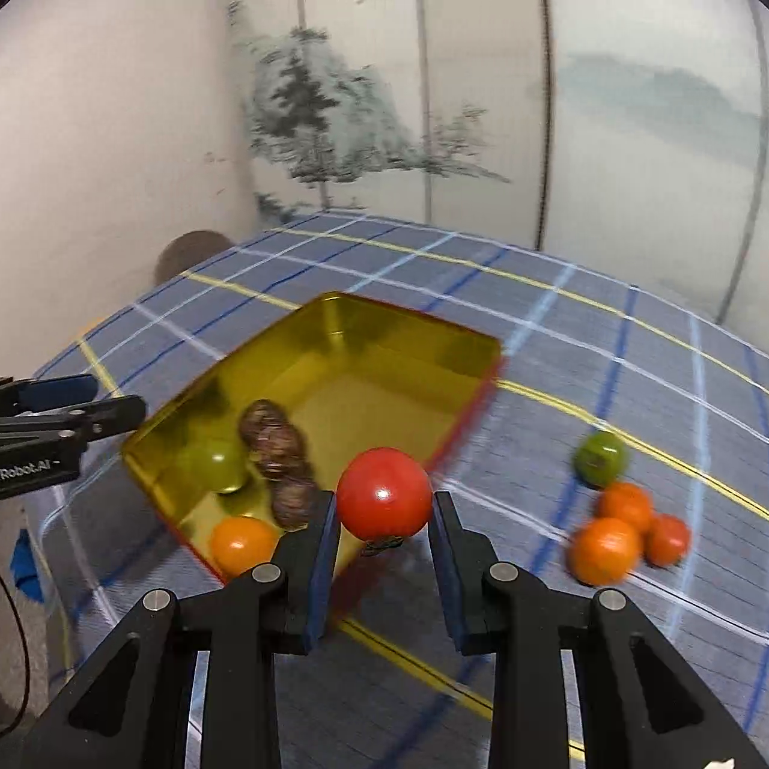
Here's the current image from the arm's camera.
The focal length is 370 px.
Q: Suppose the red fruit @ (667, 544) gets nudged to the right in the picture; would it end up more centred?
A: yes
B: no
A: B
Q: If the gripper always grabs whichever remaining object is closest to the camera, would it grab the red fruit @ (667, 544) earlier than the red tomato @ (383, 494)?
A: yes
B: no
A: B
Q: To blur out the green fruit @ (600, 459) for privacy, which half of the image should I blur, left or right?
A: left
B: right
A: B
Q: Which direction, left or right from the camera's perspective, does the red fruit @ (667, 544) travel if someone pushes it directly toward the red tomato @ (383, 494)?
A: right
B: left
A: B
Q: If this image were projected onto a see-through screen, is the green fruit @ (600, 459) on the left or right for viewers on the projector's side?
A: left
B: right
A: B
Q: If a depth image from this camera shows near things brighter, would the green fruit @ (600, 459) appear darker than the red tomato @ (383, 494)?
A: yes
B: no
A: A
